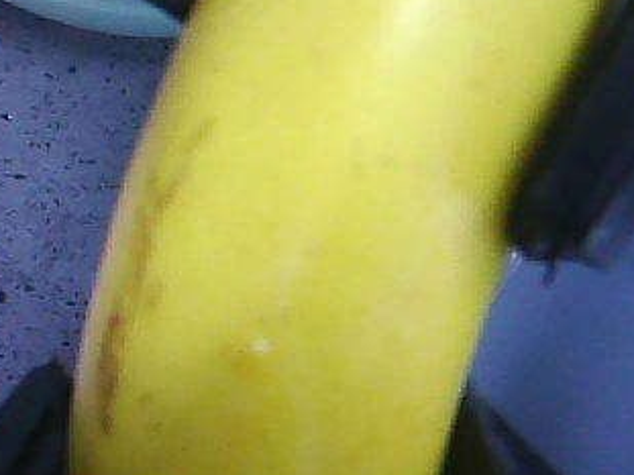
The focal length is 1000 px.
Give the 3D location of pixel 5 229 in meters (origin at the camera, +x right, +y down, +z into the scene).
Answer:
(-0.088, -0.002, 0.280)

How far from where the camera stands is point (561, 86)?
0.083m

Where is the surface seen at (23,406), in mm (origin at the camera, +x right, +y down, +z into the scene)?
(-31, 18, 104)

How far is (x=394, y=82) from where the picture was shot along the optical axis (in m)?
0.078

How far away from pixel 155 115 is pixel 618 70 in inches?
1.65

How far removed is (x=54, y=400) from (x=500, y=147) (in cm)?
5.6

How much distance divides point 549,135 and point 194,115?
0.030 metres

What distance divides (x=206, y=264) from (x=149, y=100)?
0.774ft

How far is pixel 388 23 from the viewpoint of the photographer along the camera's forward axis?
0.078m

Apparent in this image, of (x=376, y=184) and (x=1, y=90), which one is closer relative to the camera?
(x=376, y=184)

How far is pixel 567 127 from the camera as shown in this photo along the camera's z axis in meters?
0.078

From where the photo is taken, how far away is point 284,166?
79mm

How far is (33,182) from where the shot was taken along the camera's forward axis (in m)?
0.289

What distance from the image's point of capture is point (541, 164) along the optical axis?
8.0 centimetres

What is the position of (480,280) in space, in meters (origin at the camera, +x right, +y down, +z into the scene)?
(0.014, 0.004, 0.087)

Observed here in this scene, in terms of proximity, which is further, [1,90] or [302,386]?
[1,90]

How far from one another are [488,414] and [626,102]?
41 mm

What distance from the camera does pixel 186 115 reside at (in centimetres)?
8.7

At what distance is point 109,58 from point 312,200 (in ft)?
0.825

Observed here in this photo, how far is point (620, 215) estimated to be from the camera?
0.261ft
